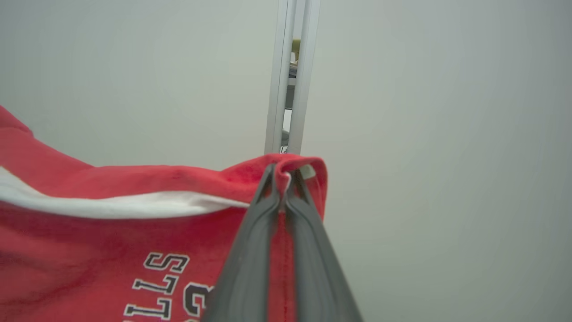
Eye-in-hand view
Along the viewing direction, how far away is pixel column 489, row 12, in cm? 37.8cm
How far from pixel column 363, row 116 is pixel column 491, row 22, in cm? 28.4cm
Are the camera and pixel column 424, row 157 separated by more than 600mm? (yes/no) No
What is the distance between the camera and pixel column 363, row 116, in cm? 46.6cm
